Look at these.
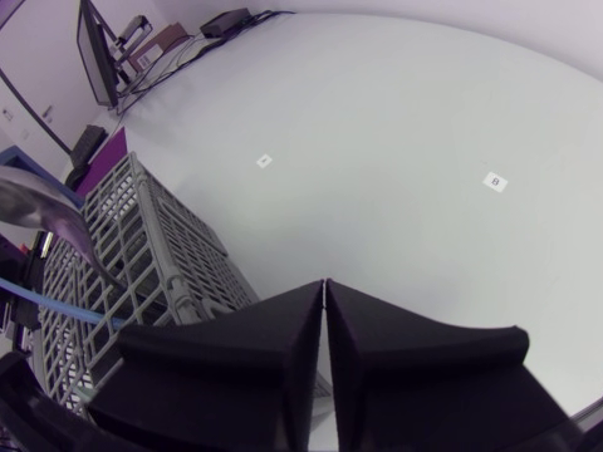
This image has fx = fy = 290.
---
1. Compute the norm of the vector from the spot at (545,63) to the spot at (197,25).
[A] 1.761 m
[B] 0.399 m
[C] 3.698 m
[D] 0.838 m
[A] 1.761 m
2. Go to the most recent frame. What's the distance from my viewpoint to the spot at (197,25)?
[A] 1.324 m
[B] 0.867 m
[A] 1.324 m
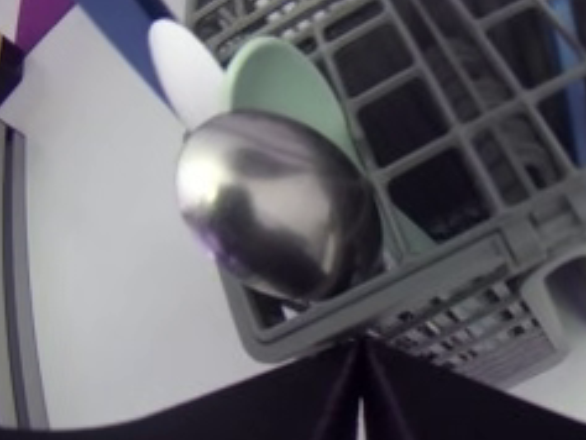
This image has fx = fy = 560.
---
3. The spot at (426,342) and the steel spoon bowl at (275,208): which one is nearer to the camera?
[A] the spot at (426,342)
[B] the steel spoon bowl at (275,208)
[B] the steel spoon bowl at (275,208)
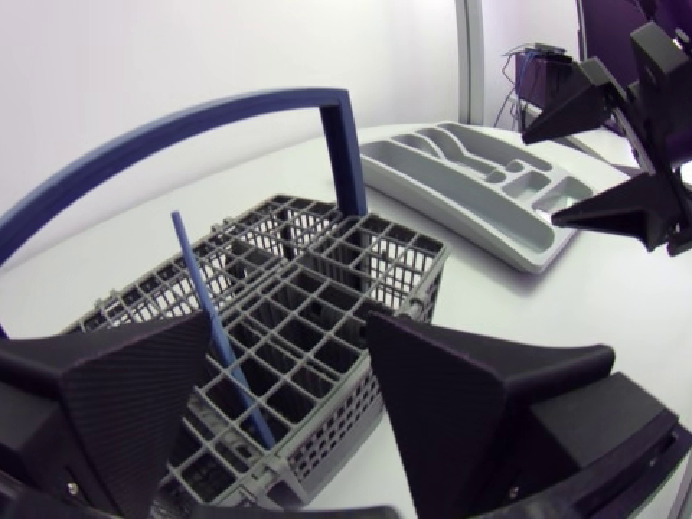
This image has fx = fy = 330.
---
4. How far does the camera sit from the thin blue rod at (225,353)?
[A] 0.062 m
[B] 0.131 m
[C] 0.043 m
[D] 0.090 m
[B] 0.131 m
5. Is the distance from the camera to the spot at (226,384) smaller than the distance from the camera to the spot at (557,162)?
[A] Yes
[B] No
[A] Yes
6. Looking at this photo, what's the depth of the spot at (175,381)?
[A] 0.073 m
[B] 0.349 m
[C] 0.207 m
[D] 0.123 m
[A] 0.073 m
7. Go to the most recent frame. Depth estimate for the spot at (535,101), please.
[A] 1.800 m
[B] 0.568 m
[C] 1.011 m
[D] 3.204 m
[C] 1.011 m
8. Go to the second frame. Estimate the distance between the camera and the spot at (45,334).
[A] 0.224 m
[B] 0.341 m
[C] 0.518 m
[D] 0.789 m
[B] 0.341 m
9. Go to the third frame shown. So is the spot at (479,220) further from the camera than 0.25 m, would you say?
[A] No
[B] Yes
[B] Yes
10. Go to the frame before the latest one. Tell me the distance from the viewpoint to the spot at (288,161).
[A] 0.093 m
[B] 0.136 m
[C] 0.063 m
[A] 0.093 m
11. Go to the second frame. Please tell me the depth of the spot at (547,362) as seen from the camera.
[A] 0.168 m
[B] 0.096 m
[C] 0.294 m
[A] 0.168 m
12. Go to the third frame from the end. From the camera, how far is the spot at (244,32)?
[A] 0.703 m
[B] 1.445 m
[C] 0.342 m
[A] 0.703 m
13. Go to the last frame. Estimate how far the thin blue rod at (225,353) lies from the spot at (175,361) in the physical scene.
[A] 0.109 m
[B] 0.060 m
[B] 0.060 m
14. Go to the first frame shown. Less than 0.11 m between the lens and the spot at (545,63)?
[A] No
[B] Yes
[A] No
